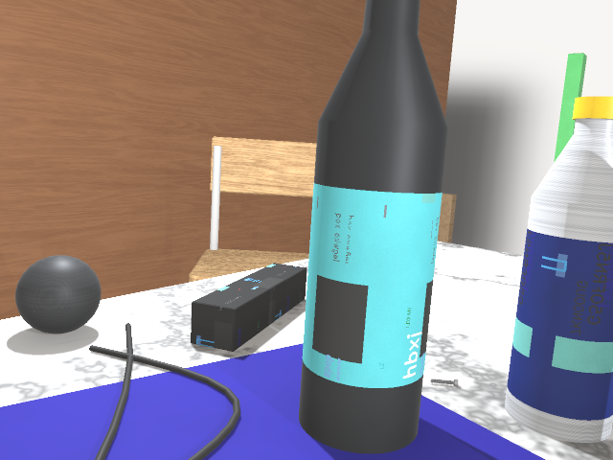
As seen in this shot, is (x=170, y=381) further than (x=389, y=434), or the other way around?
(x=170, y=381)

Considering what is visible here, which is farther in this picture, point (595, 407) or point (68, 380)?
point (68, 380)

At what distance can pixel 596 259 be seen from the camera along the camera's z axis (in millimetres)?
317

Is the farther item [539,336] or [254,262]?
[254,262]

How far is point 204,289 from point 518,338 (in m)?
0.372

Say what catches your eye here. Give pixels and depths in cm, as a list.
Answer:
- ball (57, 294): 42.8 cm
- bottle (568, 290): 32.5 cm
- box (246, 306): 45.7 cm

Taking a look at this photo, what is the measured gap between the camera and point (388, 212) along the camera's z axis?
0.934ft

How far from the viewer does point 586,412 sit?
331mm

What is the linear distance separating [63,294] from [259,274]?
0.193 metres

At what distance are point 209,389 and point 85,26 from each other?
243.5cm

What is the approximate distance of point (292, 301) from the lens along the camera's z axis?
0.569 meters

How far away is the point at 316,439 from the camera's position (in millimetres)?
317

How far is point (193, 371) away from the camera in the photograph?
401 millimetres

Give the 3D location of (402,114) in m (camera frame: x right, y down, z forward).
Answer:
(0.050, -0.060, 0.279)

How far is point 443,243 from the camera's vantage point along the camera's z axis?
1.058 m

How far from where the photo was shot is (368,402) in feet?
0.988

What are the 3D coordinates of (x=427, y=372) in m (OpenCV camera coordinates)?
(0.097, 0.114, 0.428)
